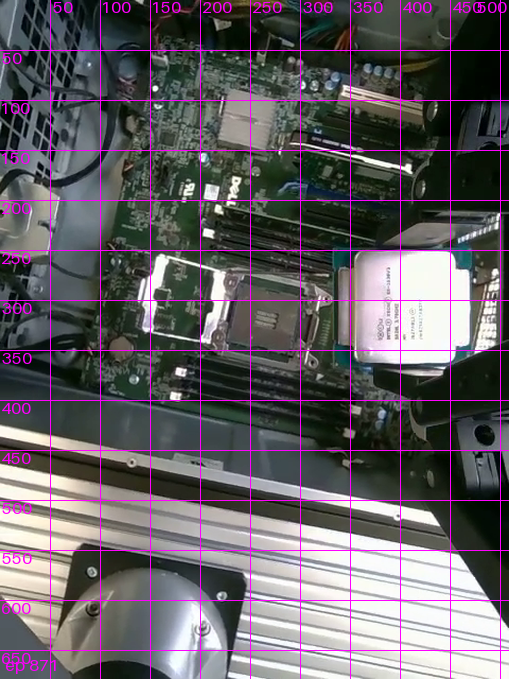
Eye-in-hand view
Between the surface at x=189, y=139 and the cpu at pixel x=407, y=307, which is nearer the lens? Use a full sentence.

Of the cpu at pixel x=407, y=307 and the surface at x=189, y=139, the camera is closer to the cpu at pixel x=407, y=307.

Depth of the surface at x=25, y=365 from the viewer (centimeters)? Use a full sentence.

Measured from the camera, the surface at x=25, y=365 is 36.6cm away.

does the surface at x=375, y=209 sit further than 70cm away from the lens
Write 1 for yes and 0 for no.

0

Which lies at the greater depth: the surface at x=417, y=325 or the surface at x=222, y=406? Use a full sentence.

When the surface at x=417, y=325 and the surface at x=222, y=406 are compared by camera distance, the farther is the surface at x=222, y=406.

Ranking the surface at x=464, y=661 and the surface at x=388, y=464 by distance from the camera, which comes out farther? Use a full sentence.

Between the surface at x=464, y=661 and the surface at x=388, y=464, the more distant from the lens is the surface at x=464, y=661.

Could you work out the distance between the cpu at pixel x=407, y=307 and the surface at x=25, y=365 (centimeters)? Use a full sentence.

Measured in 3D, the distance from the cpu at pixel x=407, y=307 to the surface at x=25, y=365 is 33.8cm.

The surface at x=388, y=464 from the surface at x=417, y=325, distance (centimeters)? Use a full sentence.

From the surface at x=388, y=464 to the surface at x=417, y=325 it is 21.2cm.

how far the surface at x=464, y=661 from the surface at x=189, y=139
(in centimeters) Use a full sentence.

The distance from the surface at x=464, y=661 to the surface at x=189, y=139 is 54.3cm.

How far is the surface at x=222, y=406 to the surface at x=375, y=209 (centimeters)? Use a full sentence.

The actual distance between the surface at x=222, y=406 and the surface at x=375, y=209 is close to 21.3cm.

